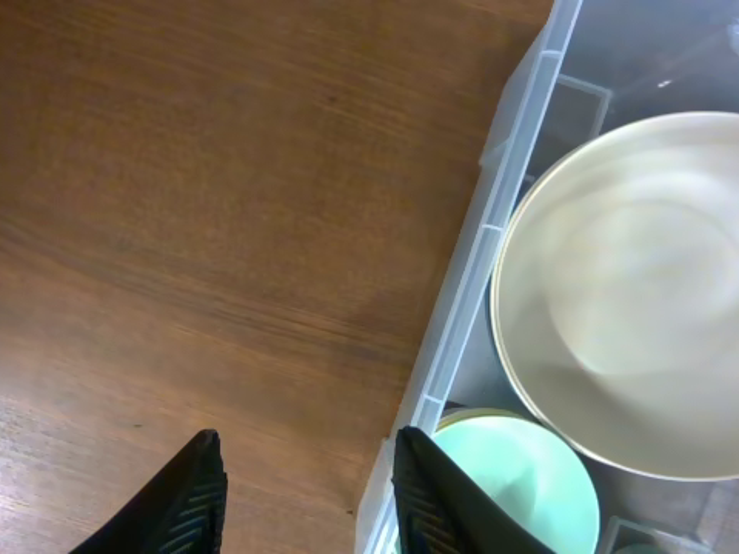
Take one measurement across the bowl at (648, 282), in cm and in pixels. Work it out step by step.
Real size ≈ 19.9 cm
Edges: (647, 120), (647, 474)
Size in pixels = 474 - 120 = 354 px
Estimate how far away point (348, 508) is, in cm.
36.0
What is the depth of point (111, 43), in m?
0.363
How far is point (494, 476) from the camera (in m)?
0.322
